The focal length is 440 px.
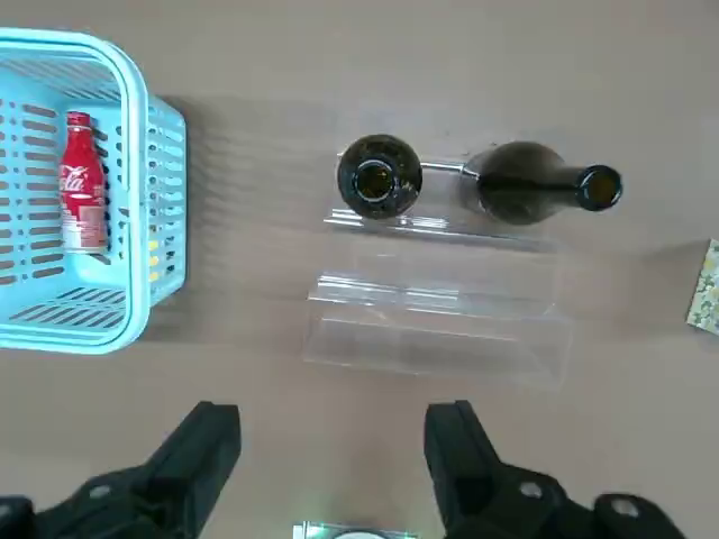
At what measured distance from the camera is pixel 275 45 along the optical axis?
56.5 centimetres

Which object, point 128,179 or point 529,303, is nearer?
point 128,179

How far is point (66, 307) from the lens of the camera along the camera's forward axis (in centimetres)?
54.1

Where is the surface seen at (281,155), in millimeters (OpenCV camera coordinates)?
(-111, -161, 589)

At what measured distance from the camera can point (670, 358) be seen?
610 mm

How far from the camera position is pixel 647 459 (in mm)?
638

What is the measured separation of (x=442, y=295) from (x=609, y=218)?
0.25m

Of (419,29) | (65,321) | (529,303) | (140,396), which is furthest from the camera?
(140,396)

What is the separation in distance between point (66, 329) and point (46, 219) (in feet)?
0.62

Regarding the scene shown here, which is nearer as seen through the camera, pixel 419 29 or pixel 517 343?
pixel 419 29

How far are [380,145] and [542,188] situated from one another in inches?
5.10

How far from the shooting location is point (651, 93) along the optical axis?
0.55 meters

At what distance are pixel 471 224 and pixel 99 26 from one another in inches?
22.16

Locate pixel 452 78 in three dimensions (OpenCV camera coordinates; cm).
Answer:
(11.5, -25.4, 56.0)

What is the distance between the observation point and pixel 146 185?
0.44m

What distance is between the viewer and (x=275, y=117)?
58.1 cm

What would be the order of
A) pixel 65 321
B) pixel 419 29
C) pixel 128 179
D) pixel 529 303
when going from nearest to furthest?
1. pixel 128 179
2. pixel 65 321
3. pixel 419 29
4. pixel 529 303

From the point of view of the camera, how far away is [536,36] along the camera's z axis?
54.6 centimetres

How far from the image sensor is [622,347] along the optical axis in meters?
0.61

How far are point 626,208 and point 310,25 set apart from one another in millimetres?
481

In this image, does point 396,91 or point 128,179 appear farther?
point 396,91

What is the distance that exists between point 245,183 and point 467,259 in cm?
32.4

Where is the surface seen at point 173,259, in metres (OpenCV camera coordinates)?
(-0.254, -0.019, 0.581)
